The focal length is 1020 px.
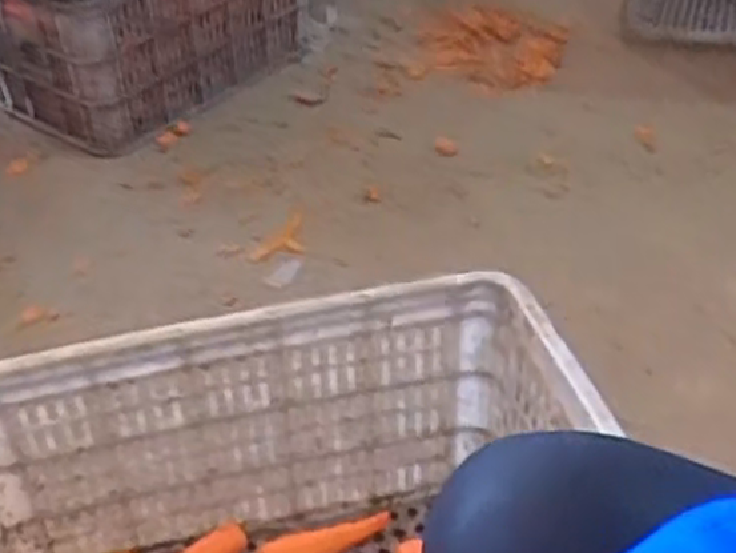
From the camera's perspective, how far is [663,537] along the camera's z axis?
0.357 m

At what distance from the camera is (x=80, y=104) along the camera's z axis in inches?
69.60

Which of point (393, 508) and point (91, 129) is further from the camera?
point (91, 129)

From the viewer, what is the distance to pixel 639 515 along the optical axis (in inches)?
17.25

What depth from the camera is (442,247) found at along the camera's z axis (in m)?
1.462

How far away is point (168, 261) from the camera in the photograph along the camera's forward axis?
1.479 m

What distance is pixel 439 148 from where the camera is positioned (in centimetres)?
171.1

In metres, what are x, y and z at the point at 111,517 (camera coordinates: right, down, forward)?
(-0.254, 0.237, 0.981)

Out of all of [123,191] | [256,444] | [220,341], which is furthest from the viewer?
[123,191]

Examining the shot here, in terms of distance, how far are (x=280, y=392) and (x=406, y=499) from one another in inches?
8.28

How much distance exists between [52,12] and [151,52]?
20.6cm

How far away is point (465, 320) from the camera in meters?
0.928

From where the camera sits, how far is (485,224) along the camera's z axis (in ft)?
4.993

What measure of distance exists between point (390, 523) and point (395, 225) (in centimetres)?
63.5

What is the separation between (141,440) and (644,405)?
650 mm

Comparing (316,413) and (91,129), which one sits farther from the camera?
(91,129)

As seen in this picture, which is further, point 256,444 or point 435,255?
point 435,255

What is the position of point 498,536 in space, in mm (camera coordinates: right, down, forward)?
(55, 110, 432)

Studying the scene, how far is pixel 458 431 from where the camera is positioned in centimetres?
102.8

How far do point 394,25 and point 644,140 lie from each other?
0.698 metres

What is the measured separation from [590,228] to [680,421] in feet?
1.105

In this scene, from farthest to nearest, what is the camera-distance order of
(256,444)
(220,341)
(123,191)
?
(123,191) → (256,444) → (220,341)

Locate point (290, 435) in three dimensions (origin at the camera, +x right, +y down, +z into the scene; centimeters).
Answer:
(-7.6, 15.4, 97.8)
